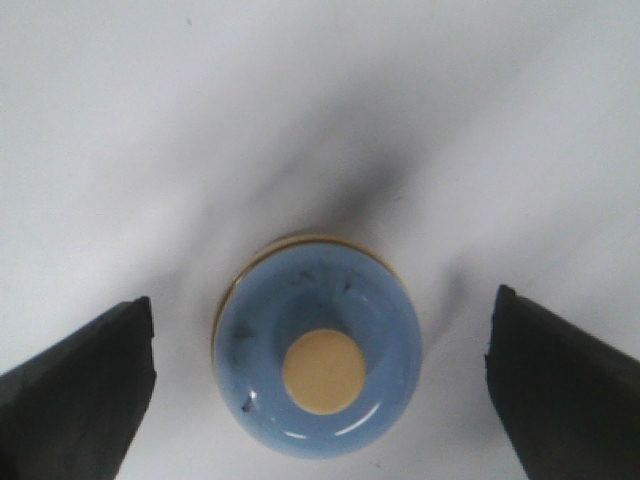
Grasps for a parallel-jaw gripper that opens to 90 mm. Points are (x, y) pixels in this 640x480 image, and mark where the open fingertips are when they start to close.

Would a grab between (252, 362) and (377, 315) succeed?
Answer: No

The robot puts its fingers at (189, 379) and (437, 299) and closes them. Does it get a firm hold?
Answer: Yes

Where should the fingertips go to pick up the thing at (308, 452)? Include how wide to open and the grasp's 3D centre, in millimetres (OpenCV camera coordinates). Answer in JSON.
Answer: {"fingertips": [[184, 368], [438, 299]], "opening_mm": 77, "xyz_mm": [-2, 34, 145]}

